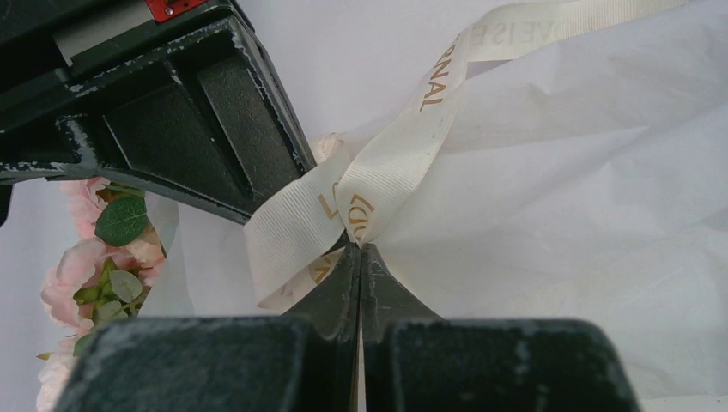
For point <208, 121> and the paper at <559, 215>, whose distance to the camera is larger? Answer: paper at <559, 215>
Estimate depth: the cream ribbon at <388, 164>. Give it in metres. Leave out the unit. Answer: 0.136
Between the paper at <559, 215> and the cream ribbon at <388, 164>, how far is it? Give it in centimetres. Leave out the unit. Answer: 6.9
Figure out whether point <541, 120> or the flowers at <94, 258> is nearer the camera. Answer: point <541, 120>
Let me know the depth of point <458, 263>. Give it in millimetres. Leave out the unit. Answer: 160
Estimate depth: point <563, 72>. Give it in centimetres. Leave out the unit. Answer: 13.9
